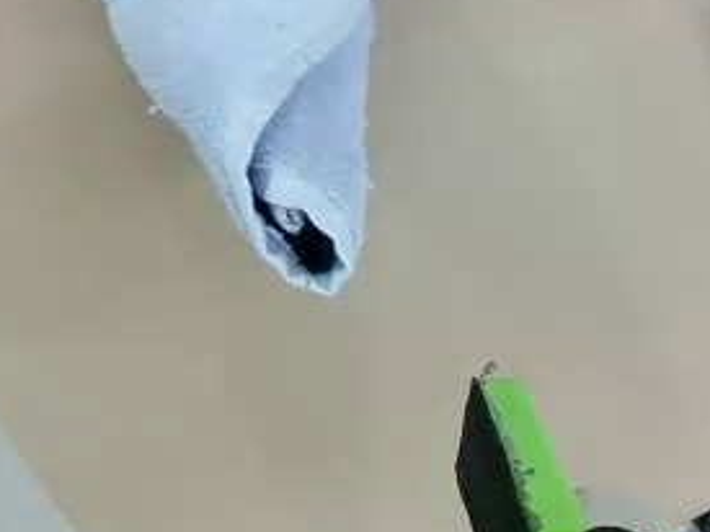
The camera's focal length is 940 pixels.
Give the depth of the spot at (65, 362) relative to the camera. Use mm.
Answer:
Around 432 millimetres
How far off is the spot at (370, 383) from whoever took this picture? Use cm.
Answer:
Around 44.5 centimetres
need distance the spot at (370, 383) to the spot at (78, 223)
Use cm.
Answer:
Around 15.6 centimetres
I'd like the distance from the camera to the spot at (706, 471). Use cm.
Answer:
Around 47.8 centimetres
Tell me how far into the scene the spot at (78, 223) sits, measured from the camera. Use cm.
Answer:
Around 40.9 centimetres
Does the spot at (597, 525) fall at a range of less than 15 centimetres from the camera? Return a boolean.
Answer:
True
